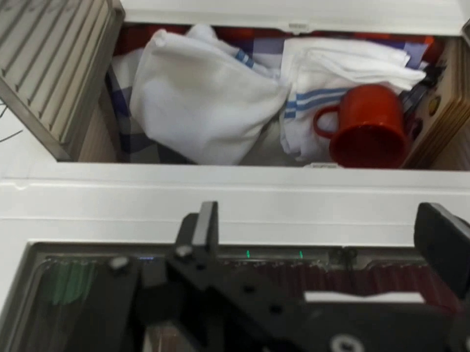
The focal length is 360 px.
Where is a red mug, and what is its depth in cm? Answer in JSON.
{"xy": [369, 142], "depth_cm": 43.2}
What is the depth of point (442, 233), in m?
0.140
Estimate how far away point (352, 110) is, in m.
0.412
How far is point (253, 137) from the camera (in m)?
0.449
